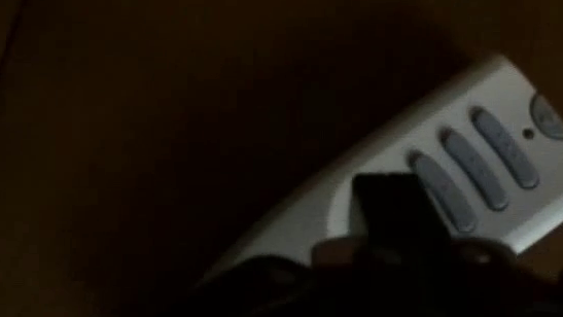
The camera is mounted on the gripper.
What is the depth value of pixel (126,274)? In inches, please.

9.0 in

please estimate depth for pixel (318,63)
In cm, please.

24.3 cm

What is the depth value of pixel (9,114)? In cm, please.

23.5 cm

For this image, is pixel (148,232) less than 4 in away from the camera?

No

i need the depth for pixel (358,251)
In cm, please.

13.3 cm

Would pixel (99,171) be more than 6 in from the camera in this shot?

Yes

